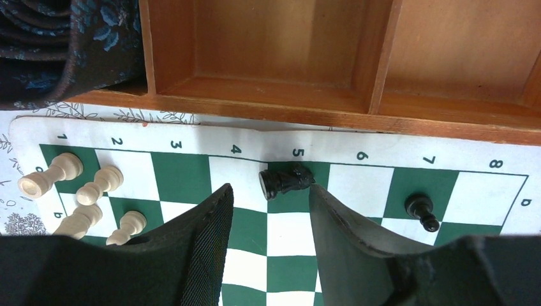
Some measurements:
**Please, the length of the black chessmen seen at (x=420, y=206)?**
2 cm.

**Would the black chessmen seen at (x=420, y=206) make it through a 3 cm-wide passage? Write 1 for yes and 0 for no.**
1

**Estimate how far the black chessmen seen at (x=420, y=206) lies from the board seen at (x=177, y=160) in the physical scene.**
15 cm.

